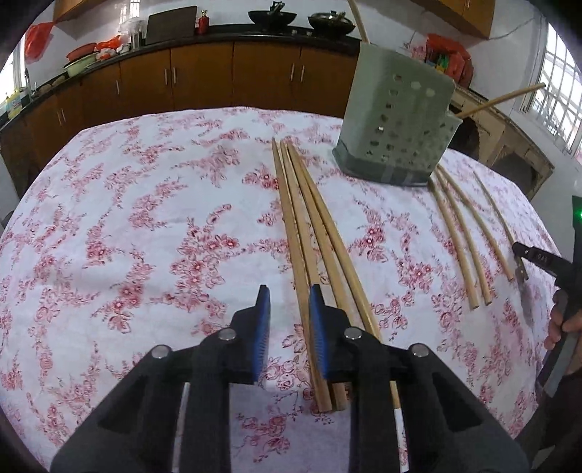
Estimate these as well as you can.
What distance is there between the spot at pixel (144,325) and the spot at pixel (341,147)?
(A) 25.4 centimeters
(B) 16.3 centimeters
A
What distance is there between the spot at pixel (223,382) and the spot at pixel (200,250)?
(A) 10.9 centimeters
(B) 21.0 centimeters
A
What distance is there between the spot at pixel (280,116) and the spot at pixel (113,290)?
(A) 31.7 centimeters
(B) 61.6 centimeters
A
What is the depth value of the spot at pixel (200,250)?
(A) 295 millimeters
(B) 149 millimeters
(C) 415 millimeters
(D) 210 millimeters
B
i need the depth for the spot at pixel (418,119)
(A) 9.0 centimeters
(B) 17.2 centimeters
B
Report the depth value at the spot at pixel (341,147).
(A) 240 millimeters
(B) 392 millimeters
A
